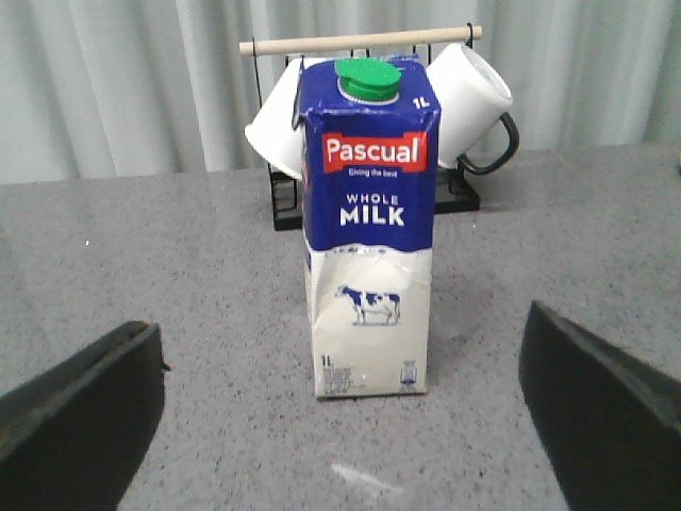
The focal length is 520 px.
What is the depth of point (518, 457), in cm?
30.1
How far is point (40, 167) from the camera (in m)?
0.688
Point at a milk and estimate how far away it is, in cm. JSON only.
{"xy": [369, 151], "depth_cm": 26.8}
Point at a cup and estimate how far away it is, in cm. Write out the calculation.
Pixel: (270, 133)
Edge pixels: (271, 163), (291, 60)
Apparent size = sqrt((291 - 271)^2 + (163 - 60)^2) = 105 px
Actual size ≈ 9.9 cm
Depth = focal length * actual size / apparent size = 520 * 9.9 / 105 = 49.0 cm
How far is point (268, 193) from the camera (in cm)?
63.5
